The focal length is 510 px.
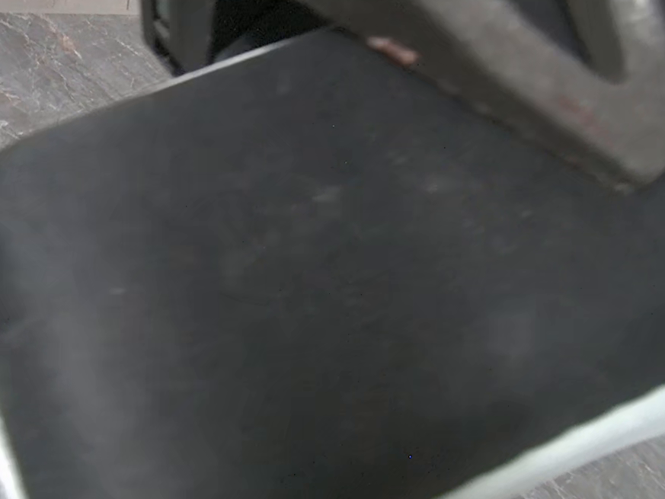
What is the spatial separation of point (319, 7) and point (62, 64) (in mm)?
404

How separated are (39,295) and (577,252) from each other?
85mm

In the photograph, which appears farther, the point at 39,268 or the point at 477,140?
the point at 477,140

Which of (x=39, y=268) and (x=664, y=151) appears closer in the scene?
(x=39, y=268)

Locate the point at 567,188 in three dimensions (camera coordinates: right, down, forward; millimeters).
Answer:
(38, -9, 96)

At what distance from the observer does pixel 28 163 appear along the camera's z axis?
0.249 ft

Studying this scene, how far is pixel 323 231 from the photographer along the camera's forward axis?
83 millimetres

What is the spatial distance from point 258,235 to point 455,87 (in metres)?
0.041

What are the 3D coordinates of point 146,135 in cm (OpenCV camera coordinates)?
(-3.1, -1.7, 8.3)

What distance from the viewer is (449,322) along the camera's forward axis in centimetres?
8.2

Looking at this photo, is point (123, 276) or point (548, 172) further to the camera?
point (548, 172)

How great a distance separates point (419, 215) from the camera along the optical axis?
0.088m

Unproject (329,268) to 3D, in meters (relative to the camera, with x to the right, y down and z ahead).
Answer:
(-0.001, 0.003, 0.081)

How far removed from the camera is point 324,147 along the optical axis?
0.089 metres

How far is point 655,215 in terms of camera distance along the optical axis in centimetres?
9.8

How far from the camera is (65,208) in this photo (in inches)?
2.93

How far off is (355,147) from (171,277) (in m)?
0.037

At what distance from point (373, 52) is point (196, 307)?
0.052m

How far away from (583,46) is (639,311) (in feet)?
0.142

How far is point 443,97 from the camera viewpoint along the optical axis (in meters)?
0.095

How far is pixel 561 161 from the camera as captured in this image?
0.097m
